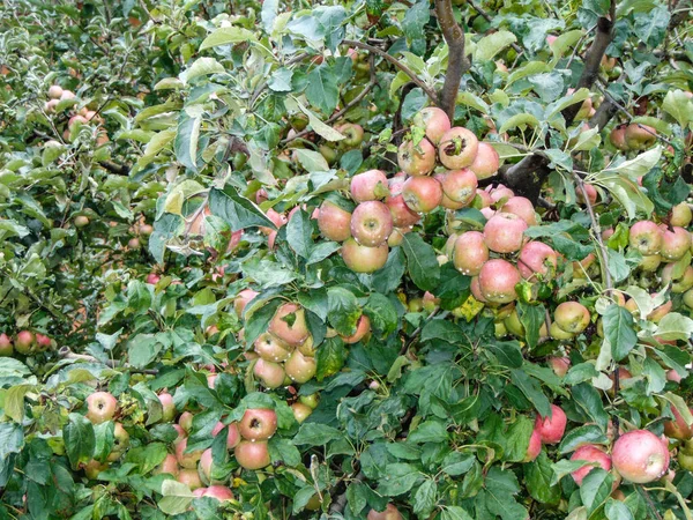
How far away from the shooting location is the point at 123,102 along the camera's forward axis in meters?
2.74

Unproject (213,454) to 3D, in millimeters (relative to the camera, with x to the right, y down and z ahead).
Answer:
(-287, 418, 1560)

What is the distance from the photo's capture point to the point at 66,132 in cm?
308

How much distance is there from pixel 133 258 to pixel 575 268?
218cm

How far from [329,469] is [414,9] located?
102cm

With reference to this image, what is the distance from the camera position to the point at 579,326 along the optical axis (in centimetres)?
150

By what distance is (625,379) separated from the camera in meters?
1.53

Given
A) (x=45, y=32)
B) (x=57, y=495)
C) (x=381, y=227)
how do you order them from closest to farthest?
(x=381, y=227)
(x=57, y=495)
(x=45, y=32)

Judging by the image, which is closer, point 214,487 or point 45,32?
point 214,487

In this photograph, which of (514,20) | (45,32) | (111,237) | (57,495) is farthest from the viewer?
(45,32)

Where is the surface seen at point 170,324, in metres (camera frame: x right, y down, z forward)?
(-0.45, 0.16, 1.87)

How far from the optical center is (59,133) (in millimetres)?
2990

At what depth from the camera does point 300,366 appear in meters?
1.58

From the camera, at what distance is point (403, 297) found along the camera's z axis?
2.02m

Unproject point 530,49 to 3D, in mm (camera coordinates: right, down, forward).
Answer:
(453, -518, 1784)

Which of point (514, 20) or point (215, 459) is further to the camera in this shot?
point (514, 20)

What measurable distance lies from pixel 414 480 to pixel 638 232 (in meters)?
0.84

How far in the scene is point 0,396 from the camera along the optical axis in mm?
1524

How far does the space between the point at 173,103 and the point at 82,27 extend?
7.15 feet

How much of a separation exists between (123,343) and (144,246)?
2.73ft

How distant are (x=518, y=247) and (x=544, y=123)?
0.29 m

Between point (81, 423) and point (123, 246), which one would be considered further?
point (123, 246)

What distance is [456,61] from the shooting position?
1310 mm
